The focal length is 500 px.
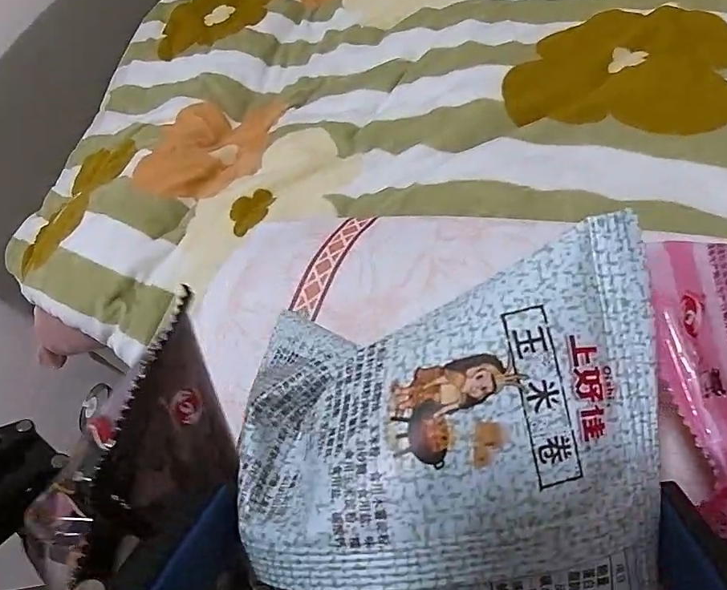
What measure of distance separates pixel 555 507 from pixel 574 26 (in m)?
0.51

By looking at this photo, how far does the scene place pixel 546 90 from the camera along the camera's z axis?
0.40 metres

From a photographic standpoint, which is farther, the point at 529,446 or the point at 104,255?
the point at 104,255

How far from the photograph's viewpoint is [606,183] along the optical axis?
32.6cm

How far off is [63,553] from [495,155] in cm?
39.0

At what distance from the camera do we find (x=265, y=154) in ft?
1.82

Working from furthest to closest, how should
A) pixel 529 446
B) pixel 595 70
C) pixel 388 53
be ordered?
pixel 388 53
pixel 595 70
pixel 529 446

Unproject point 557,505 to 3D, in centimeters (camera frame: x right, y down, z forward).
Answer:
(3.9, 4.2, 8.7)

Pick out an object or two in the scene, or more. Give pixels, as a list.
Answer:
- pale-blue snack bag [459,428]

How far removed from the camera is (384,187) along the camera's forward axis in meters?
0.42

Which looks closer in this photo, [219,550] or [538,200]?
[219,550]

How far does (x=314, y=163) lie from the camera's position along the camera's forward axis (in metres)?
0.48

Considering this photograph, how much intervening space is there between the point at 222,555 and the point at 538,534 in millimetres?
69

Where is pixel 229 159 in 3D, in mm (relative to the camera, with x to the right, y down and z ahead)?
(-179, -180, 618)

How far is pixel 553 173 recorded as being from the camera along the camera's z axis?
1.156 ft

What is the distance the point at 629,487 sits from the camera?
84 millimetres

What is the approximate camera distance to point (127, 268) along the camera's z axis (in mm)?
561

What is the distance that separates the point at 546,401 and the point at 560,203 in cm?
27.8
